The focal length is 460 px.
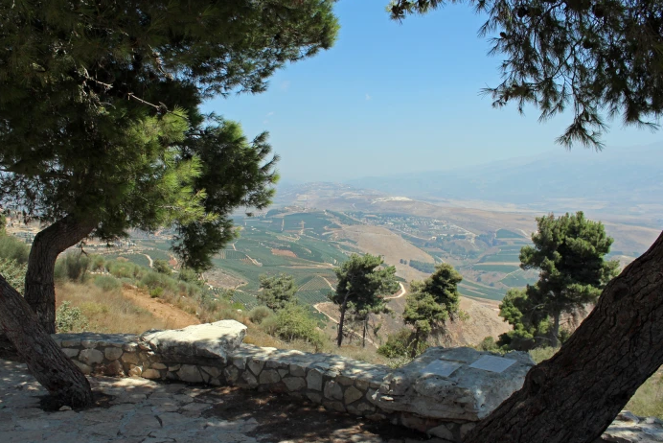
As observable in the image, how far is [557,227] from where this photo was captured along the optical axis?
60.0ft

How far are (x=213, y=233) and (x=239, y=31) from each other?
3219 mm

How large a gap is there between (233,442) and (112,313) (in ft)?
22.5

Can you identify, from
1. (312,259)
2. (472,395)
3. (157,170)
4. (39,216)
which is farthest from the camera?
(312,259)

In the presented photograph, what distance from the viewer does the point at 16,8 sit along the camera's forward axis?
300 cm

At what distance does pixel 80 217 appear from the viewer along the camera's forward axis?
4.49m

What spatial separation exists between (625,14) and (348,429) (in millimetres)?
3974

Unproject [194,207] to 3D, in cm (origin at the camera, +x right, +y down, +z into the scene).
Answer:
(-155, -15, 512)

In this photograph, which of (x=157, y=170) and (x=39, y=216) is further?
(x=39, y=216)

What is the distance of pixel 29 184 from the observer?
5085 millimetres

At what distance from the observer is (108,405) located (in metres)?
4.65

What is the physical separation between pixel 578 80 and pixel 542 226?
52.8 feet

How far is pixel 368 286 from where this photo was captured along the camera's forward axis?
23.4 metres

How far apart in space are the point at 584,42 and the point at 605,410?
9.20ft

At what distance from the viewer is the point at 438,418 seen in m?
3.90

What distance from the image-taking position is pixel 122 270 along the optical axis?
15.9 m

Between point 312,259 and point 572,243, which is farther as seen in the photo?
point 312,259

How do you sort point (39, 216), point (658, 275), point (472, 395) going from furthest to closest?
point (39, 216)
point (472, 395)
point (658, 275)

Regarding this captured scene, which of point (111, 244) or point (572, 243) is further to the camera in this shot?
point (572, 243)

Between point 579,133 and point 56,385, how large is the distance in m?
5.41

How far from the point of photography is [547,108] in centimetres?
416

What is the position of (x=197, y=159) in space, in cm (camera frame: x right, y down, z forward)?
(-148, -68, 504)

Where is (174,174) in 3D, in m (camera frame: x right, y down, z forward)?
(-1.54, -0.46, 4.48)
